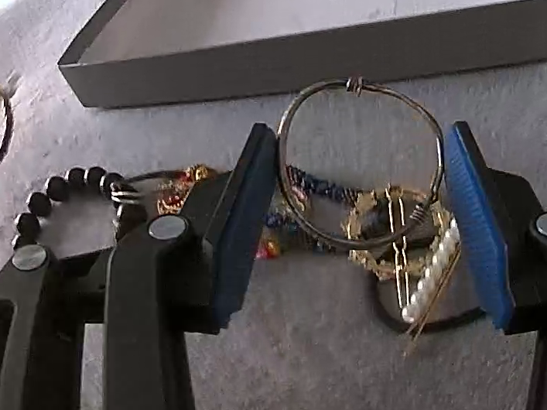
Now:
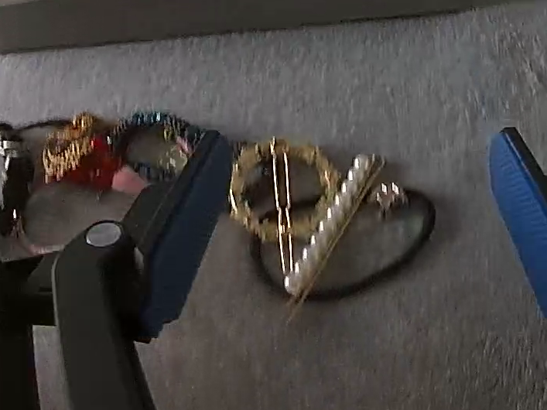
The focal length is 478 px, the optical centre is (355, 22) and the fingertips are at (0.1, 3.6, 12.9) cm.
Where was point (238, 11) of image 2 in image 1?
[342, 66]
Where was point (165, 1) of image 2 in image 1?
[268, 58]
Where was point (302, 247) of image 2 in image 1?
[417, 281]
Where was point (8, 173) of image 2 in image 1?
[119, 221]
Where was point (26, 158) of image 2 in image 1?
[139, 207]
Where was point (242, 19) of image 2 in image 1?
[347, 73]
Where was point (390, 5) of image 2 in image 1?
[489, 55]
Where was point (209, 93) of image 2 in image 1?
[321, 143]
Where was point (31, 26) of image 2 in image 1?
[134, 83]
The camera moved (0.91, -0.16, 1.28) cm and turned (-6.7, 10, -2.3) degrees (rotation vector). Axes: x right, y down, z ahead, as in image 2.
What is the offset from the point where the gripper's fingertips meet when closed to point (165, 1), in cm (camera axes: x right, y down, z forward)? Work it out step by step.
Same point in image 1: (268, 58)
Lens distortion: too large to triangulate
Depth ≈ 21.0 cm
Right of the camera ≈ -8.8 cm
Down from the camera ≈ -0.9 cm
From the fingertips = (right, down, depth) − fingertips = (-8.8, -0.9, 21.0) − (0.1, 3.6, 12.9) = (-8.9, -4.5, 8.1) cm
If I closed now, would that point be between the fingertips? no
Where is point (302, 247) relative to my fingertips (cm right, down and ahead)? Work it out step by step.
Same point in image 1: (417, 281)
Lens distortion: too large to triangulate
Depth ≈ 14.3 cm
Right of the camera ≈ -1.8 cm
Down from the camera ≈ 7.3 cm
From the fingertips = (right, down, depth) − fingertips = (-1.8, 7.3, 14.3) − (0.1, 3.6, 12.9) = (-1.9, 3.7, 1.4) cm
If I closed now, would that point be between the fingertips? no
